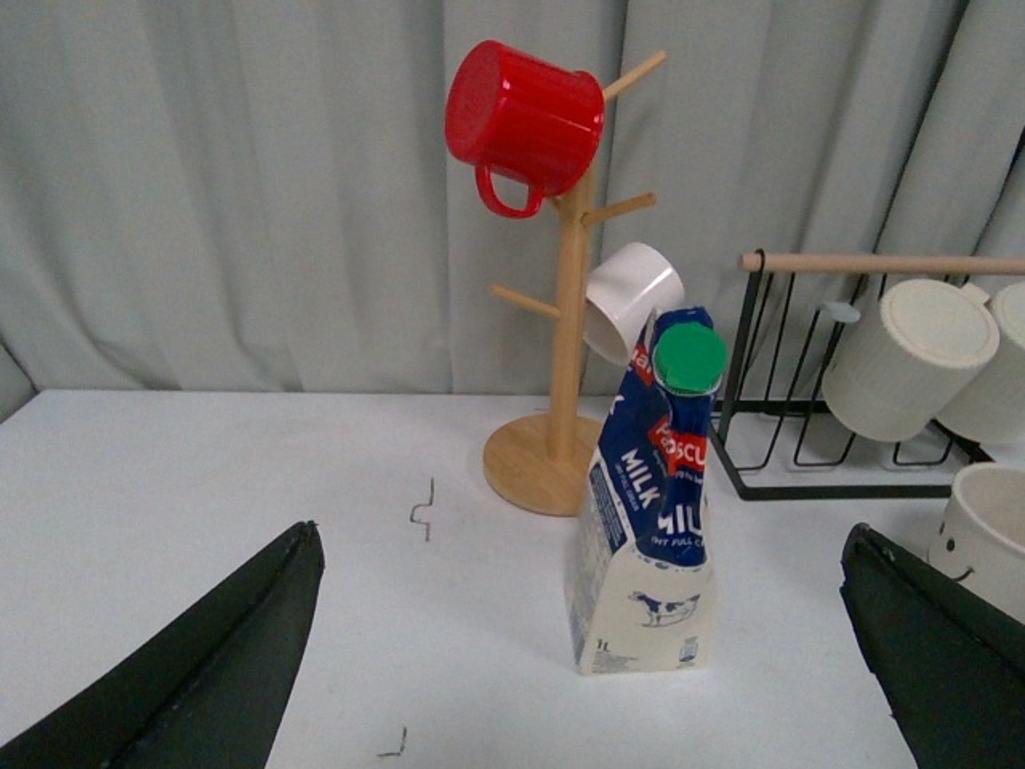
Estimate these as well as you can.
Query: If a vertical line swept across the image from right to left, which would it hit last: the green cap seen at column 689, row 351 or the cup?
Result: The cup
Query: From the camera's view, to catch the cup before it topples sideways into the green cap seen at column 689, row 351, put the support on its left or right side?
Result: Right
Query: If a report wrongly lists one of the green cap seen at column 689, row 351 or the cup as the smaller, which one does it list?
Result: The cup
Query: Would someone be mistaken to describe the green cap seen at column 689, row 351 as smaller than the cup?
Result: No
